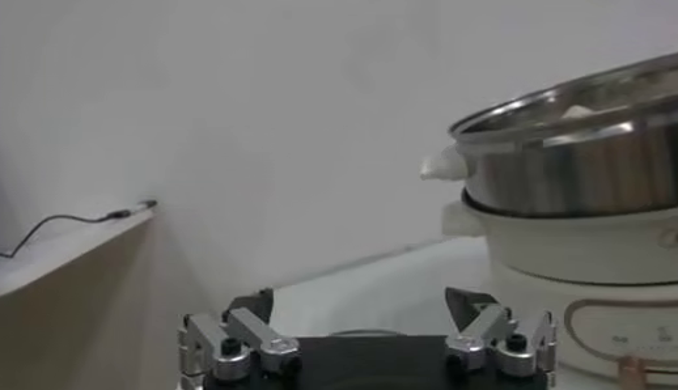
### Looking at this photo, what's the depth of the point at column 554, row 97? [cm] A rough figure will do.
50 cm.

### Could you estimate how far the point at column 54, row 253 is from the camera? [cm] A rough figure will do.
57 cm.

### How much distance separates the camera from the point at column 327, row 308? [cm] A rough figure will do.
63 cm.

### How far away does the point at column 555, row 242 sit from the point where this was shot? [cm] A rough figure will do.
33 cm.

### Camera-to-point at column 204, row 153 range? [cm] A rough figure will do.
76 cm.

